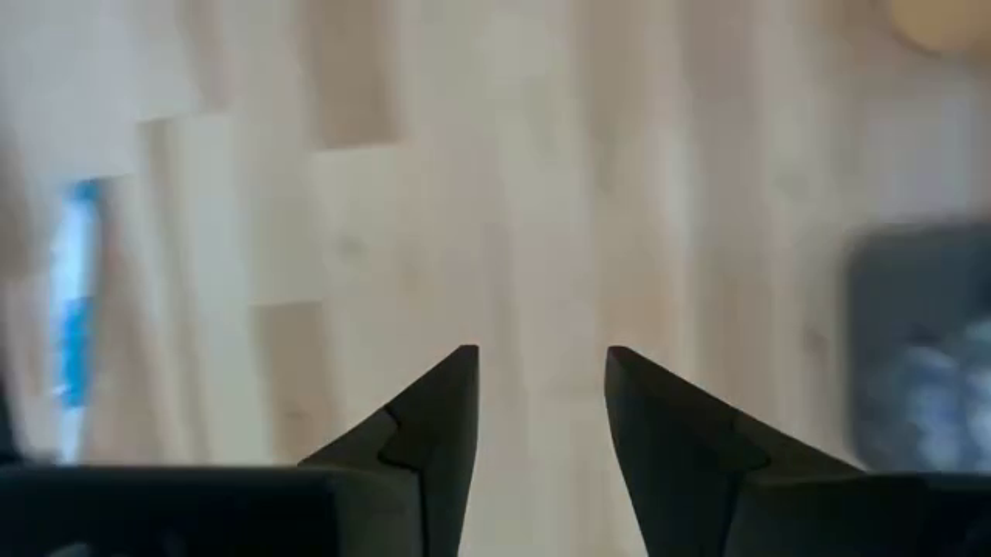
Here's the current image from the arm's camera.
[request] Please report the distance between the fingertips and the toothbrush. (in mm)
[reply] I'd put it at 272 millimetres.
